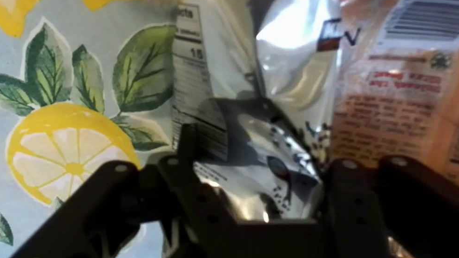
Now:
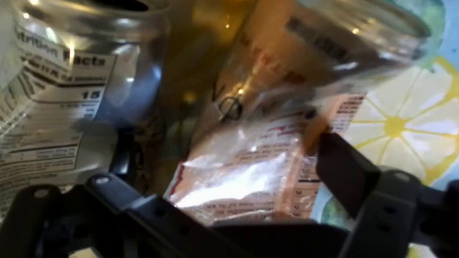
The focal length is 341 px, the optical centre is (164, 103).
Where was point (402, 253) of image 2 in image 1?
on the gripper
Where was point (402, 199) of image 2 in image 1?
on the gripper
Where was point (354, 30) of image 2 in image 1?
out of view
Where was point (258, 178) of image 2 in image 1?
out of view
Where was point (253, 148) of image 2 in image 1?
out of view
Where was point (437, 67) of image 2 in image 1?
out of view
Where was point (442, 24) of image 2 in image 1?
out of view
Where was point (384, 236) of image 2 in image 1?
on the gripper
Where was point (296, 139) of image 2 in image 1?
out of view
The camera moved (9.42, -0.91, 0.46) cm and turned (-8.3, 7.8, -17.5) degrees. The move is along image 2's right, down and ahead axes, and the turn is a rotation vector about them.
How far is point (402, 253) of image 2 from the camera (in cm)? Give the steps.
In image 1: it moves with the camera, so can't triangulate
Depth by eye ≈ 7.5 cm
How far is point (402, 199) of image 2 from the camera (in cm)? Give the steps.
In image 1: it moves with the camera, so can't triangulate
Depth by eye ≈ 9.8 cm
